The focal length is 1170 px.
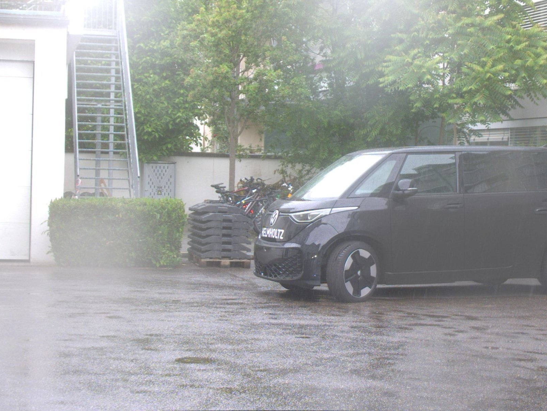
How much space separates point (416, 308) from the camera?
513 inches

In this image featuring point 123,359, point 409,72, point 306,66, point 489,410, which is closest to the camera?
point 489,410

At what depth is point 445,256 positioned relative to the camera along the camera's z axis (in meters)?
14.1

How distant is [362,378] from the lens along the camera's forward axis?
8.43 metres

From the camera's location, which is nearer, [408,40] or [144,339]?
[144,339]

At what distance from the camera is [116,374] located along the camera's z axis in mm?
8166

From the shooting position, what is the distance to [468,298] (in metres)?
14.1

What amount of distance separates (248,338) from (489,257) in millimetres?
5054

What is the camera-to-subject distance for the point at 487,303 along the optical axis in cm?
1375

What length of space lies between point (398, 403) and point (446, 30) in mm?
18423

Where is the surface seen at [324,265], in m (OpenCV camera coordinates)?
(0.60, 0.70, 13.81)

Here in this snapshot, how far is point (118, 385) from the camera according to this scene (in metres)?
7.64

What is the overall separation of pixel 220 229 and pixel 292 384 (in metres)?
10.1

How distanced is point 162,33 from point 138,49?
2.54 ft

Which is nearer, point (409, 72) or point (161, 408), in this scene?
point (161, 408)

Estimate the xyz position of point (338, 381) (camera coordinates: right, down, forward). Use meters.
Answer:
(0.46, 1.23, 8.27)

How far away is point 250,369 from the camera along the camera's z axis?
28.2ft

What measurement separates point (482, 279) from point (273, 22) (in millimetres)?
13298

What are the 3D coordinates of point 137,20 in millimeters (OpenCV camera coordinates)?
(-3514, -4766, 30274)

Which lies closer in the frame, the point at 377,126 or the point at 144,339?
the point at 144,339

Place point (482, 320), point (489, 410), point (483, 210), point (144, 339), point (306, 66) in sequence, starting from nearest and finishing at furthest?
point (489, 410) → point (144, 339) → point (482, 320) → point (483, 210) → point (306, 66)

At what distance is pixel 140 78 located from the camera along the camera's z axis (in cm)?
2481

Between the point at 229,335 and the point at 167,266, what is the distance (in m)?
7.37
